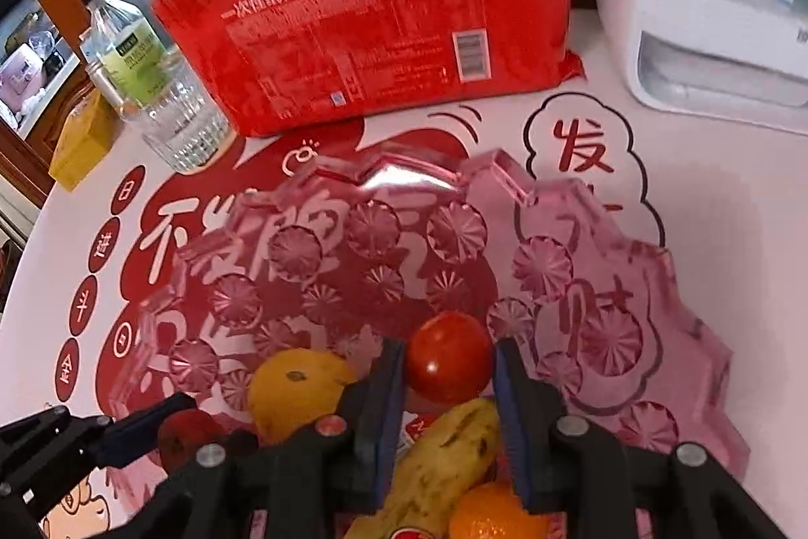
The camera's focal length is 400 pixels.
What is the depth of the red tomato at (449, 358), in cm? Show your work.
Actual span ≈ 2.8 cm
Edge pixels: (449, 311), (449, 404)
Span in pixels = 404 - 311 = 93 px
Distance from the camera = focal length * actual span / span in pixels = 400 * 2.8 / 93 = 12.0 cm
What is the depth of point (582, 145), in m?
0.26
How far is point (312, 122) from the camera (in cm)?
29.5
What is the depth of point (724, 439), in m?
0.10
